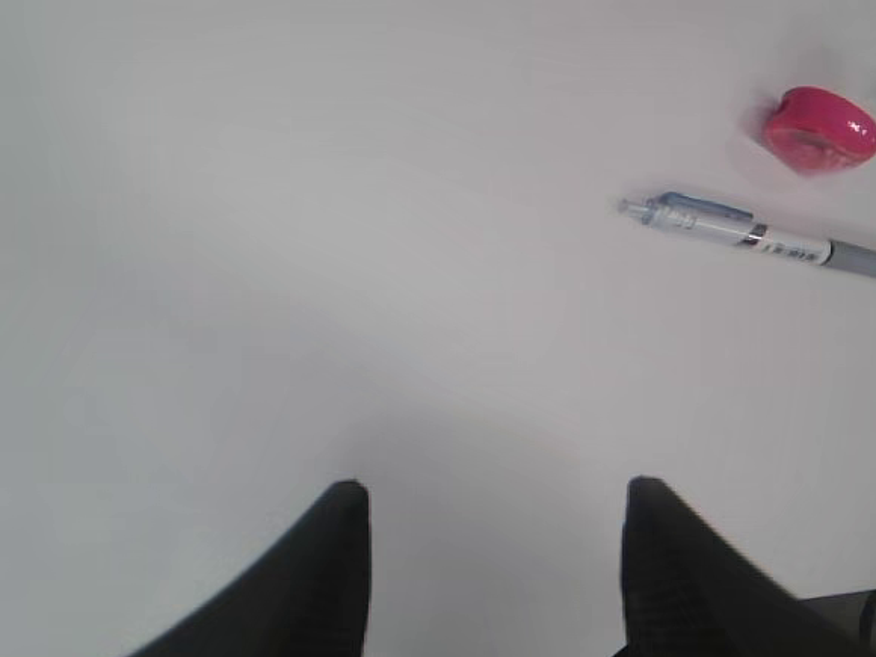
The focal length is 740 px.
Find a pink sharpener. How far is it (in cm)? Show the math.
Pixel: (817, 129)
Endpoints: (778, 107), (863, 161)
Apparent span = √((863 − 778)² + (161 − 107)²) = 101 px
Physical span ≈ 4.0 cm
Distance = focal length × physical span ÷ apparent span = 740 × 4.0 ÷ 101 = 29.3 cm
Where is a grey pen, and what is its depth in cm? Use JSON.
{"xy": [669, 212], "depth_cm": 30.4}
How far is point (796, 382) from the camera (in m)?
0.333
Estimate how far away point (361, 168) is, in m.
0.286
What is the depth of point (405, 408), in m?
0.298
